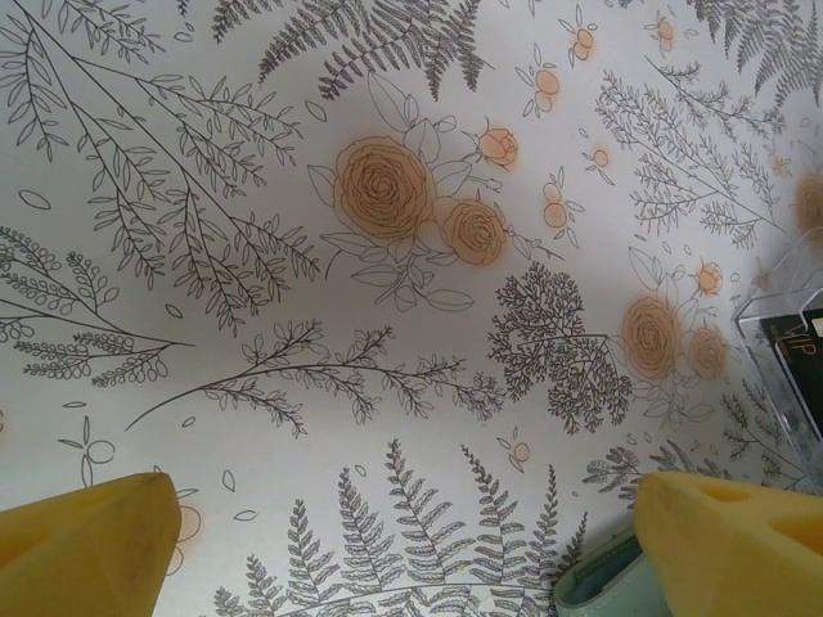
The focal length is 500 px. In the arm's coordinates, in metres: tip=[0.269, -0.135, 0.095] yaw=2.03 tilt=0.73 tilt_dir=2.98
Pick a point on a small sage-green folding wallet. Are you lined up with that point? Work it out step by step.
Small sage-green folding wallet: pixel (612, 584)
Where the gripper would land if lowered straight down: (311, 441)
Gap right in the picture ≈ 0.116 m
Gap up in the picture ≈ -0.063 m
Picture right, in the arm's axes = (cos(yaw), sin(yaw)) = (cos(2.03), sin(2.03)) = (-0.443, 0.896)
Picture up, in the arm's axes = (-sin(yaw), cos(yaw)) = (-0.896, -0.443)
Move = gap right × picture right + gap up × picture up = 0.116 × (-0.443, 0.896) + (-0.063) × (-0.896, -0.443) = (0.005, 0.132) m
New position = tip + move = (0.269, -0.135) + (0.005, 0.132) = (0.274, -0.003) m
Length of the move = √(0.005² + 0.132²) = 0.132 m
Lined up (within 0.02 m)? 0.132 ≥ 0.02, so no
